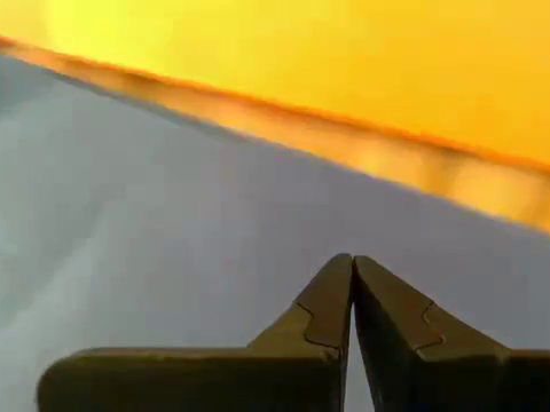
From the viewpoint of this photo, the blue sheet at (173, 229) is 5.5 inches away.
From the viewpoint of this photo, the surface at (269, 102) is 5.4 inches away.
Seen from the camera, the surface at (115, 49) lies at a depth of 5.4 inches.
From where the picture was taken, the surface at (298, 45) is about 5.3 inches away.
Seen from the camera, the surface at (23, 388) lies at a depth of 5.7 inches.
